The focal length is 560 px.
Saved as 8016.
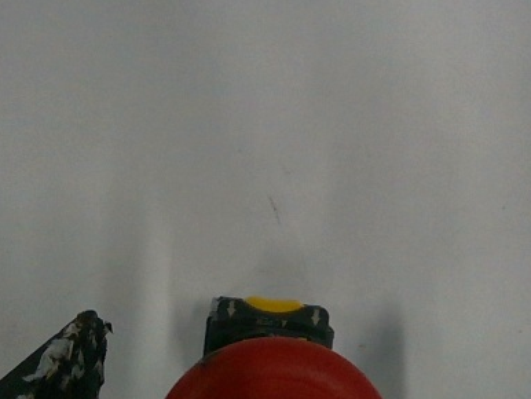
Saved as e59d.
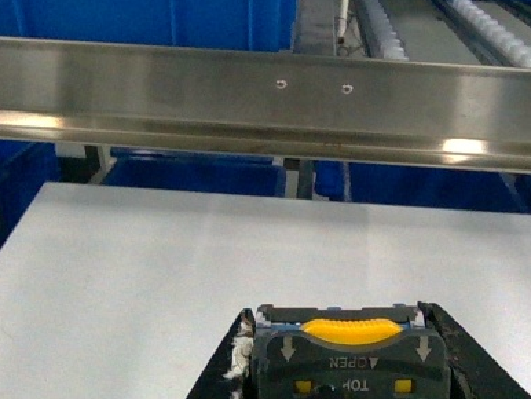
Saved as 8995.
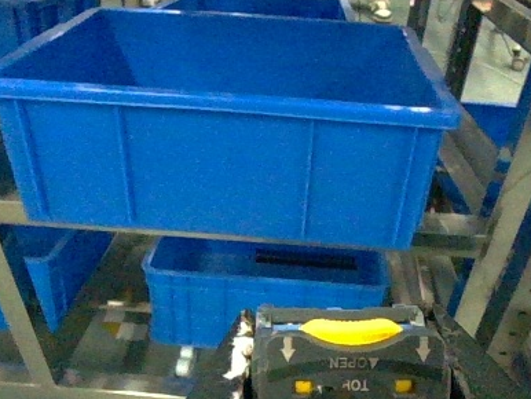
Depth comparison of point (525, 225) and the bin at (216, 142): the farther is point (525, 225).
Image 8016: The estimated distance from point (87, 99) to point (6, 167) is 1.2 in.
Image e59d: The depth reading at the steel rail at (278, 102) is 19.6 in.
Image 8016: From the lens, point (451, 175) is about 6.1 in away.
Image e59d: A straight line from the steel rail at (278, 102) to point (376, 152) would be 4.1 in long.
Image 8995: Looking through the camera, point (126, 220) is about 24.6 in away.
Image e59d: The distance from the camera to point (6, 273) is 20.6 in.
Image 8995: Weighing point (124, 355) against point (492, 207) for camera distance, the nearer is point (492, 207).
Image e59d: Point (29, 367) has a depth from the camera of 17.5 in.
